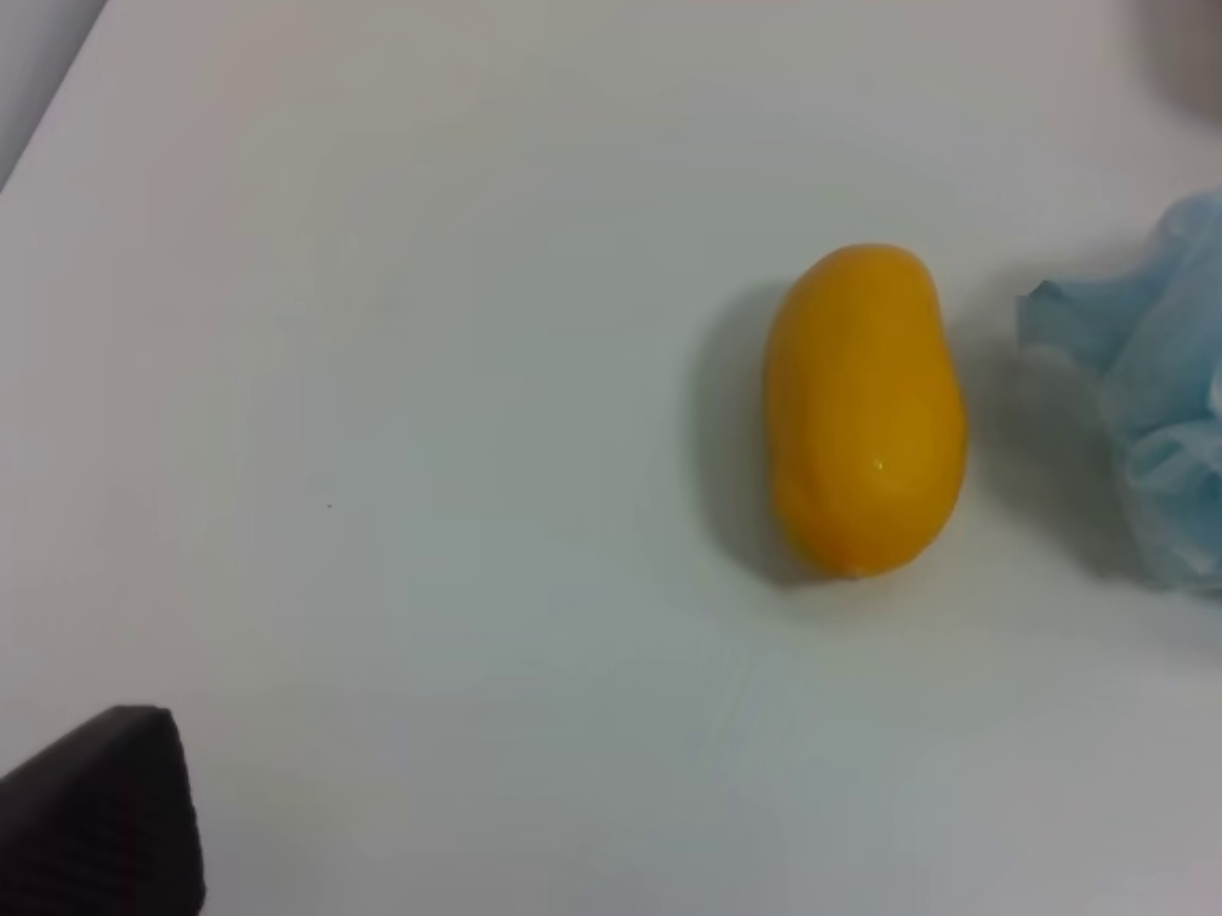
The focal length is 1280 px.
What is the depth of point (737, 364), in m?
0.36
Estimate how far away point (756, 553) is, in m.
0.33
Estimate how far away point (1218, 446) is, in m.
0.27
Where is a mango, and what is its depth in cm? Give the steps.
Pixel: (863, 409)
Endpoints: (855, 247), (875, 574)
Size in pixels = sqrt((875 - 855)**2 + (574 - 247)**2) = 328 px
Real size ~ 8.3 cm
Depth = focal length * real size / size in pixels = 1280 * 8.3 / 328 = 32.4 cm
